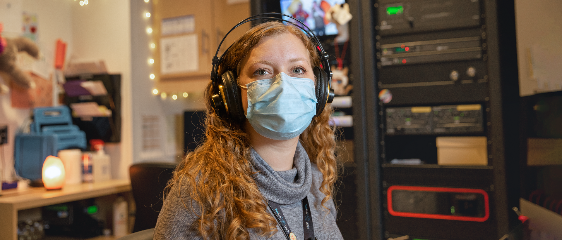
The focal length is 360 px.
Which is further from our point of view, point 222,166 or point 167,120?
point 167,120

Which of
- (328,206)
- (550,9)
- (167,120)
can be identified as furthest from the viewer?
(167,120)

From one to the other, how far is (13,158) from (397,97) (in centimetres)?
228

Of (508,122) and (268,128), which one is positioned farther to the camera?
(508,122)

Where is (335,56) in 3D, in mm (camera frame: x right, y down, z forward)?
(318, -372, 2109)

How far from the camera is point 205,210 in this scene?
0.81 metres

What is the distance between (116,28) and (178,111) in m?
0.78

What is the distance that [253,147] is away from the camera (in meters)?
0.94

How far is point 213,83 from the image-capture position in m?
0.98

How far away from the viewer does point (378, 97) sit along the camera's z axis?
1994 mm

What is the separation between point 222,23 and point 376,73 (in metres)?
1.25

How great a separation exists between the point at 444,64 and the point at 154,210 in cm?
157

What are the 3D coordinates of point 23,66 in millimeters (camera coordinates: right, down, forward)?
(-1591, -331, 2242)

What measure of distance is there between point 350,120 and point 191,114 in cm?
133

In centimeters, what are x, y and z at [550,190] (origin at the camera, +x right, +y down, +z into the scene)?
(121, 32, 163)

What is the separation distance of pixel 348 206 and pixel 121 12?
1.94 metres

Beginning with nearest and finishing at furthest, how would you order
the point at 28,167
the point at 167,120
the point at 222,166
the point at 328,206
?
the point at 222,166 → the point at 328,206 → the point at 28,167 → the point at 167,120

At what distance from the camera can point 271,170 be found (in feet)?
2.94

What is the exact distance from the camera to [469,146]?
73.1 inches

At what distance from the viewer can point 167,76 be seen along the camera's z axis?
2629 mm

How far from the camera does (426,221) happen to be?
191cm

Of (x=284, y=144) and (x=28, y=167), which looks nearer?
(x=284, y=144)

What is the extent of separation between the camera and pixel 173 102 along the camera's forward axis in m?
2.87
